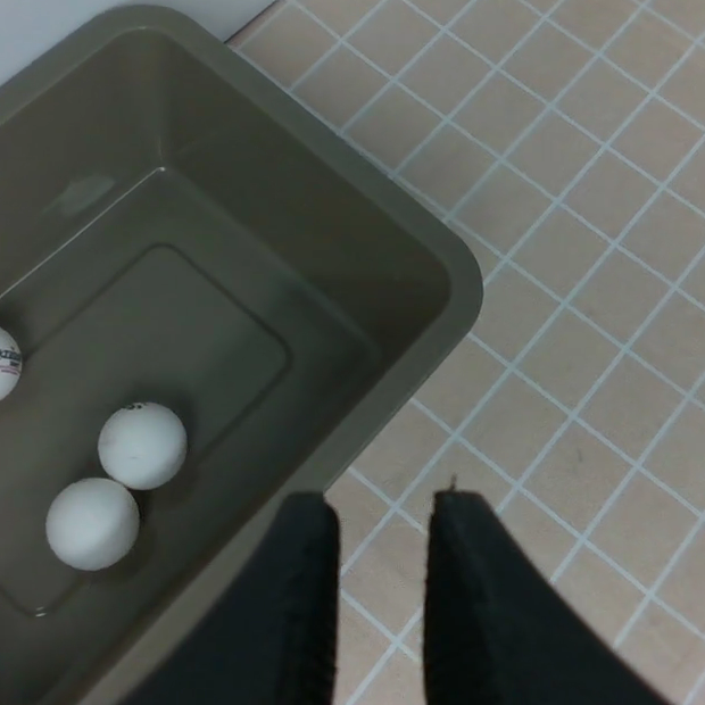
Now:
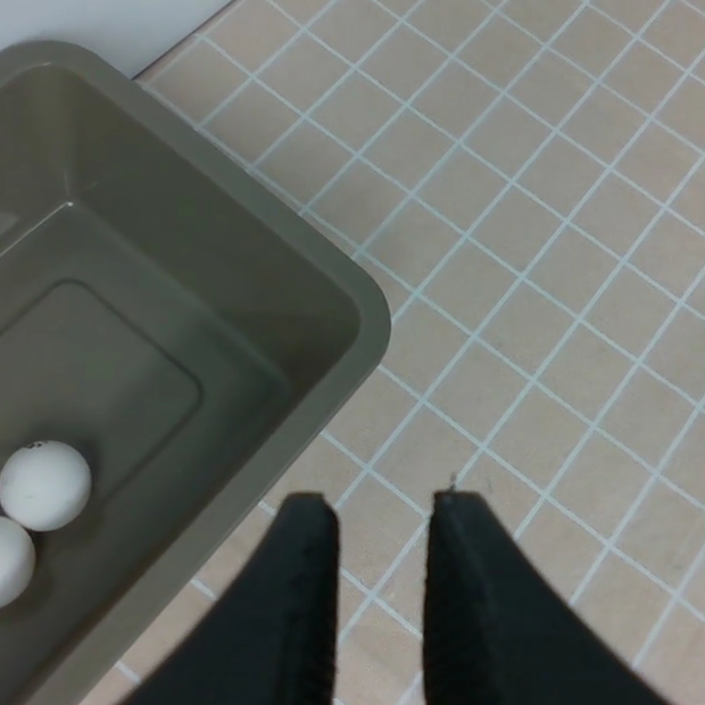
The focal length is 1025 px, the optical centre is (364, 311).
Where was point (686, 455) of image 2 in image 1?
out of view
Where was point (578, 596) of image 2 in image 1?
[670, 569]
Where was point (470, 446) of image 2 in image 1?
[559, 414]
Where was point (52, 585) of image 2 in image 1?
[154, 545]
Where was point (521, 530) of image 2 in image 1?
[610, 503]
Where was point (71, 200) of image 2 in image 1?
[163, 165]
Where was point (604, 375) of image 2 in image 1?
[699, 345]
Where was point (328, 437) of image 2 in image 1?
[416, 403]
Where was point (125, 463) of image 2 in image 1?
[217, 425]
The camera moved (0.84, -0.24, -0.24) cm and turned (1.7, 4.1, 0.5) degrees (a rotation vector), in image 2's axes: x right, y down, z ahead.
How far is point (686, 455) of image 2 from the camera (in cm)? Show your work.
Match in image 1: out of view, so can't triangulate
Depth ≈ 53.9 cm
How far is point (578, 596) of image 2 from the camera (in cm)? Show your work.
Match in image 1: (670, 569)
Lens distortion: small
Without the rotation = (670, 569) rotated by (-1.7, -4.1, -0.5) degrees = (596, 594)
Shift in x = 596 − 578 = 18 px
Pixels from centre = 596 − 364 = 232 px
Depth = (focal length × move right − pixels from centre × move ahead) ÷ shift = (1025 × 0.84 − 232 × (-0.24)) ÷ 18 = (861 − (-55.68)) ÷ 18 = 916.68 ÷ 18 = 50.9 cm
